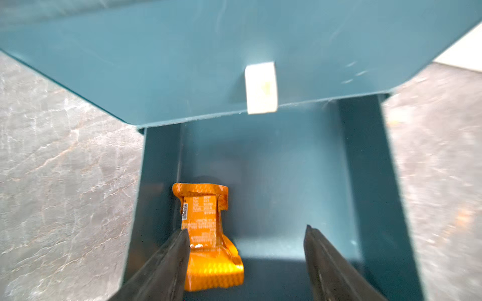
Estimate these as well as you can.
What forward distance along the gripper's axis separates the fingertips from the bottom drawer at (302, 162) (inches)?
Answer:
3.5 inches.
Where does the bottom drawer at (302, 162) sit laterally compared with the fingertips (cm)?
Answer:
Right: 6.2 centimeters.
